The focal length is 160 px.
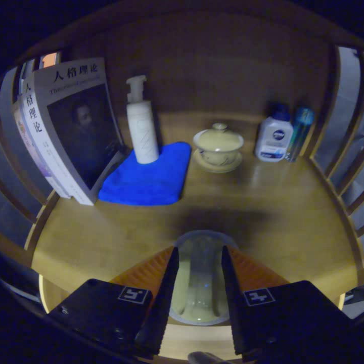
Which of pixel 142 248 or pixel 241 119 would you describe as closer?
pixel 142 248

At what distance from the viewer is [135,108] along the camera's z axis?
0.227 metres

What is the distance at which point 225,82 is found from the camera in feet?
0.695

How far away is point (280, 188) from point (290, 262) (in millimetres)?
143

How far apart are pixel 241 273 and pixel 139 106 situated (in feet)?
0.891

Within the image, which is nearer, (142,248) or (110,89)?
(142,248)

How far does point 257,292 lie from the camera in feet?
0.197

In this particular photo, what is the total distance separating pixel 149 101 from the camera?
0.238 meters

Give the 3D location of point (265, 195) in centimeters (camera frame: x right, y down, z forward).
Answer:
(12.7, 2.3, 22.6)

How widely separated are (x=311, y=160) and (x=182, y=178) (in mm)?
275

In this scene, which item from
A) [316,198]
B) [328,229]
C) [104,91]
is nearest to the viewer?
[328,229]

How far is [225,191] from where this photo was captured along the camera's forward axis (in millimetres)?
240

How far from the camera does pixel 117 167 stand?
0.278 meters

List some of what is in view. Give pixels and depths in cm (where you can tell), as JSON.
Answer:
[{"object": "blue cloth", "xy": [147, 177], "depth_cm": 25.3}, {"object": "clear glass cup", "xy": [200, 282]}, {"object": "counter", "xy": [282, 212], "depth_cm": 19.7}]

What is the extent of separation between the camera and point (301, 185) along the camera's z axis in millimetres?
229

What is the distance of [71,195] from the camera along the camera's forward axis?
0.254 meters

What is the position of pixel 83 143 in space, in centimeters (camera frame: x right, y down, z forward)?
(-15.6, -6.8, 21.1)

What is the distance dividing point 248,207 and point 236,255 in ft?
0.362
